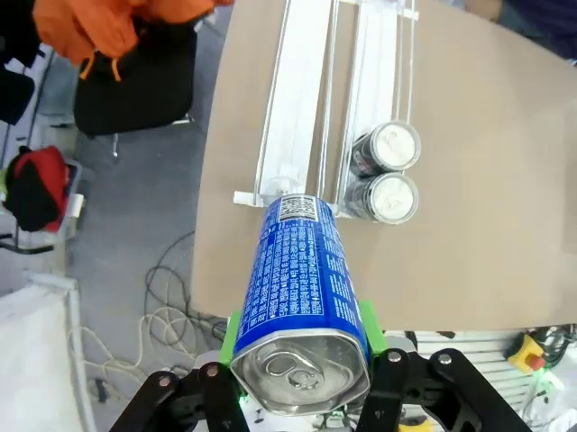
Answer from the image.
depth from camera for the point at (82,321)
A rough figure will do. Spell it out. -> One hundred thirty-eight centimetres.
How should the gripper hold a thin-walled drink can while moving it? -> Grip it firmly enough that it doesn't slip, but gently enough not to dent its thin sides.
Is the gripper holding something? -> Yes, it is.
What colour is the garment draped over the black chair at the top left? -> The garment is orange.
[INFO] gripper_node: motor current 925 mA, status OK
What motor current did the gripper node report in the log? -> The gripper node reported a motor current of 925 mA.
